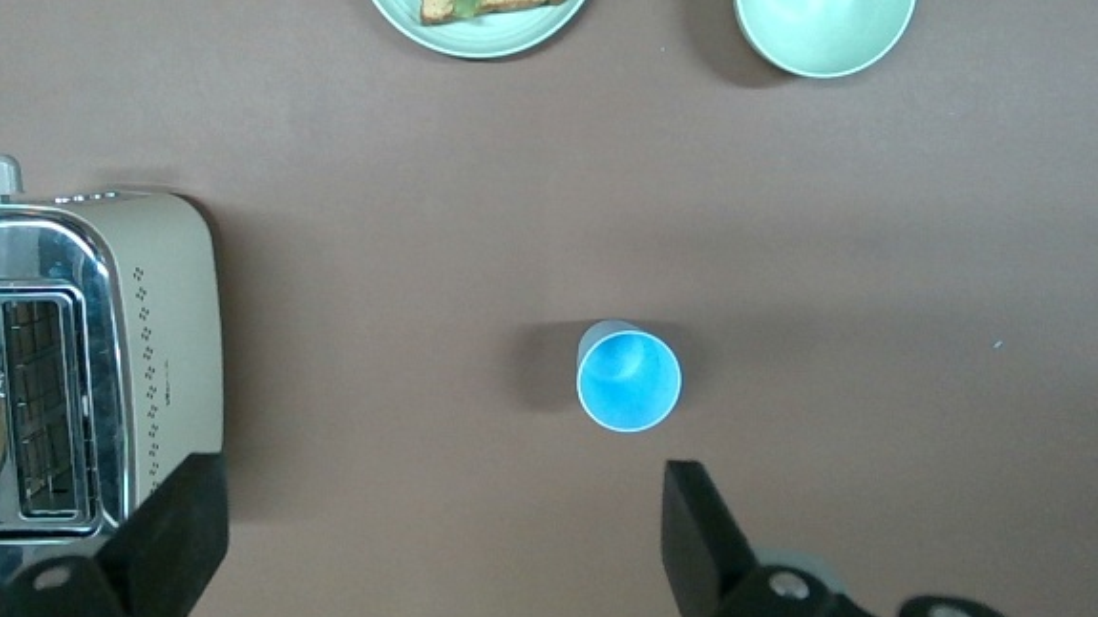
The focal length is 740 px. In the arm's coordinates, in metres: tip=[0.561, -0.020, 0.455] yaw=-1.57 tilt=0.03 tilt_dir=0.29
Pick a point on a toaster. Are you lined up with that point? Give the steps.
Toaster: pixel (86, 293)
Where the gripper would land: (486, 262)
Gap right in the image ≈ -0.240 m
Gap up in the image ≈ 0.005 m (measured in the arm's xy plane; from this camera angle, the point appears below the landing spot)
Image right, in the arm's axes = (cos(yaw), sin(yaw)) = (cos(-1.57), sin(-1.57)) = (0.001, -1.000)
Image up, in the arm's axes = (-sin(yaw), cos(yaw)) = (1.000, 0.001)
Move = gap right · image right + gap up · image up = -0.240 · (0.001, -1.000) + 0.005 · (1.000, 0.001) = (0.005, 0.240) m
New position = tip + move = (0.561, -0.020) + (0.005, 0.240) = (0.566, 0.220) m
Distance to move = √(0.005² + 0.240²) = 0.240 m
Lined up (within 0.02 m)? 0.240 ≥ 0.02, so no
